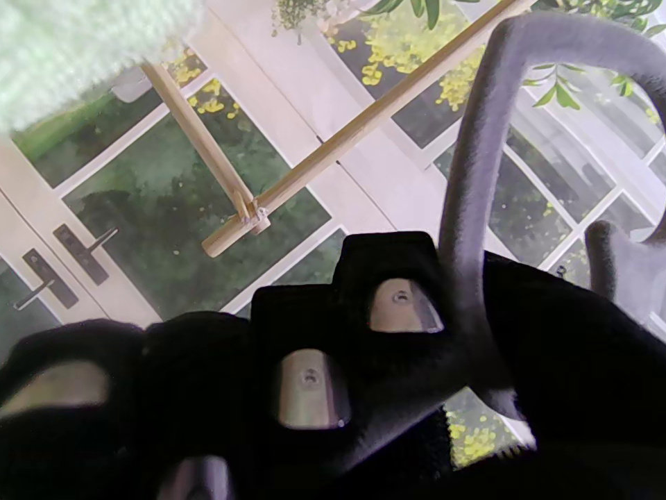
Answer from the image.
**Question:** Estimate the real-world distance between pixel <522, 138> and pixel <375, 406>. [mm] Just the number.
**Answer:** 503

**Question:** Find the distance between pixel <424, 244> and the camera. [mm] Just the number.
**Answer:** 107

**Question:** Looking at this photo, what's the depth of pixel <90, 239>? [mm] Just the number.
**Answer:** 385

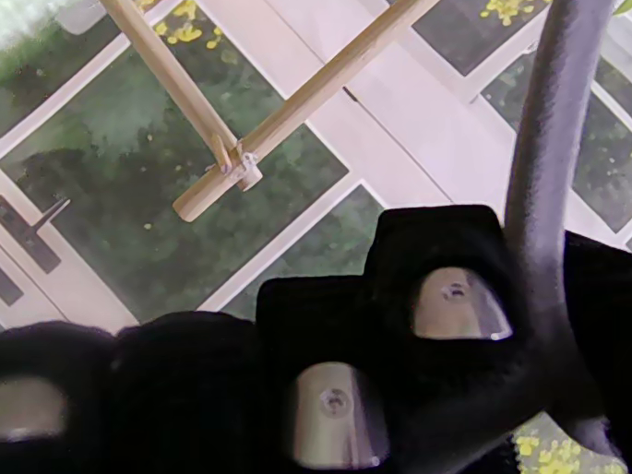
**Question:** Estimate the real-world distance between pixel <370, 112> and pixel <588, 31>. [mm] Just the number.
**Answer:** 334

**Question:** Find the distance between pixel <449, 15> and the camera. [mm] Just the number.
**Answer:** 443

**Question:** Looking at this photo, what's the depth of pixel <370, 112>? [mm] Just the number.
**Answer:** 427

